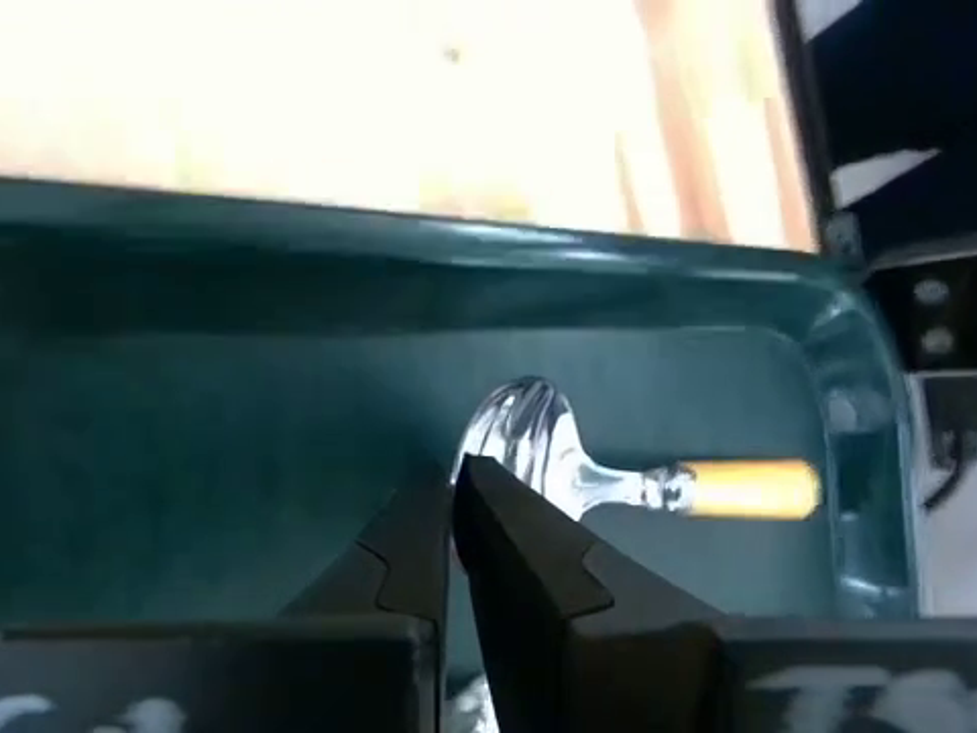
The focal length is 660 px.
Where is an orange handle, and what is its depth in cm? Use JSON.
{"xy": [750, 489], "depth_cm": 20.4}
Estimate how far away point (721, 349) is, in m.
0.216
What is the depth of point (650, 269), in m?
0.166
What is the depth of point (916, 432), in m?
0.256
